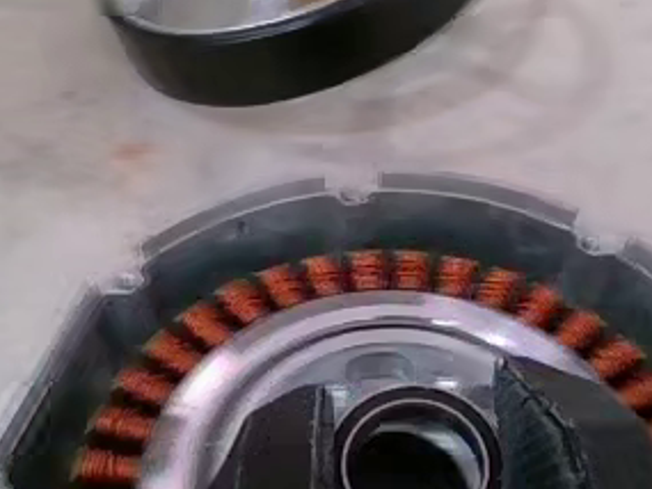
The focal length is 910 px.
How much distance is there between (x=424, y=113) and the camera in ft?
0.62

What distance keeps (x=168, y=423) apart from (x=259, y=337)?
0.02m

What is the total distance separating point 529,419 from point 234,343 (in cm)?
4.4

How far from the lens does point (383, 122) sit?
0.614 ft

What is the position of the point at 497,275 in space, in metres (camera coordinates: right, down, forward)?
(0.024, 0.004, 0.125)

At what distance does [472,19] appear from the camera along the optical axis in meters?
0.21

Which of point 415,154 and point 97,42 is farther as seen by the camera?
point 97,42

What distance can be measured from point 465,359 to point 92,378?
0.05 metres

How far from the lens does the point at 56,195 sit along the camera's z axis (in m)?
0.17

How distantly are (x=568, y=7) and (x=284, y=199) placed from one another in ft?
0.38

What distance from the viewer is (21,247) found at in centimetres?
16.5

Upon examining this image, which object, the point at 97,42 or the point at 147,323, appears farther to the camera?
the point at 97,42

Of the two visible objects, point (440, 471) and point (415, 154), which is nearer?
point (440, 471)

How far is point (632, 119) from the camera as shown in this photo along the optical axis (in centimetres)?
18.5

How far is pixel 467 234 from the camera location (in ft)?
0.43

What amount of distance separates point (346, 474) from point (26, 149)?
0.12m

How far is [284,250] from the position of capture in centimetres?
13.0

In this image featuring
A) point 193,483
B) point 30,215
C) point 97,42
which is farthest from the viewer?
point 97,42

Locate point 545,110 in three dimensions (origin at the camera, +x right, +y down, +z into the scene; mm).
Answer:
(45, -27, 188)

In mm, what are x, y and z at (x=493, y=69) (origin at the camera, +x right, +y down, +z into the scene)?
(36, -37, 198)

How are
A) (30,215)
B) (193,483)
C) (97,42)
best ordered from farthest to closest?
(97,42) → (30,215) → (193,483)

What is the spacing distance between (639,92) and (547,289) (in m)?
0.08

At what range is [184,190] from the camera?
174 mm
